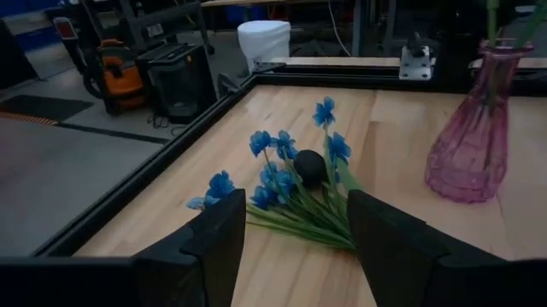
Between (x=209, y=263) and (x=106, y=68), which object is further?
(x=106, y=68)

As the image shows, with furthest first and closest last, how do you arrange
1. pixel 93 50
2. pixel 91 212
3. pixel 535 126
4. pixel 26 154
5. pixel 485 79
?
pixel 93 50 → pixel 26 154 → pixel 535 126 → pixel 91 212 → pixel 485 79

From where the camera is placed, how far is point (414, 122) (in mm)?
402

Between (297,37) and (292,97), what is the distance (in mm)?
2742

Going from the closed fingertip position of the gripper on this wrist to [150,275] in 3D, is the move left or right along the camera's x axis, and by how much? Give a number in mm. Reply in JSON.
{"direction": "left", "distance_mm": 28}

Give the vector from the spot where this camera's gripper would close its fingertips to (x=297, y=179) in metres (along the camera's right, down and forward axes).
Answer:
(0.014, 0.006, 0.188)

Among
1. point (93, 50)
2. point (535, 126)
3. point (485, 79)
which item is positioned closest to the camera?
point (485, 79)

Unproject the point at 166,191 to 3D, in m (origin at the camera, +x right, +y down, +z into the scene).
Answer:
(-0.137, 0.045, 0.347)

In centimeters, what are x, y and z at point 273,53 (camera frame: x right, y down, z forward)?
(-1.8, -80.9, 217.3)

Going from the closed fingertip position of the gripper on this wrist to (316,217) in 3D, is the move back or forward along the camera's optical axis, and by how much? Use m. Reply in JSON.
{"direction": "forward", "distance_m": 0.157}

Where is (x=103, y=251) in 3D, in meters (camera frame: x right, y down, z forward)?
(-0.175, 0.098, 0.280)

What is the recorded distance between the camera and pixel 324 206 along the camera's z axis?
0.893 ft

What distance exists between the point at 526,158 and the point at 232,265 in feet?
1.240

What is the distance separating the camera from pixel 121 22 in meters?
2.938

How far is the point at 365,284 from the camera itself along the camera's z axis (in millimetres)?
221

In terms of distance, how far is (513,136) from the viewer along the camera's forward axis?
34.6cm

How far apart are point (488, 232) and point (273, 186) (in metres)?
0.203

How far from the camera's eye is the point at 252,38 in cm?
211.8

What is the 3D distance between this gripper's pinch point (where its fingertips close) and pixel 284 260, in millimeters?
157

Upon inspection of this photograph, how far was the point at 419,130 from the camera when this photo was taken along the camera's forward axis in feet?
1.256

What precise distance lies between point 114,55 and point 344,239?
2.783 m

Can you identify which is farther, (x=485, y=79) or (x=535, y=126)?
(x=535, y=126)

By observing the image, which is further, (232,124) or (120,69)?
(120,69)

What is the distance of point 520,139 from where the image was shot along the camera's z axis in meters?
0.340

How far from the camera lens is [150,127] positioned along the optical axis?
2.301m

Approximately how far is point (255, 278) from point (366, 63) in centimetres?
54.2

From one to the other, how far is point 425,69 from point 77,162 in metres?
2.288
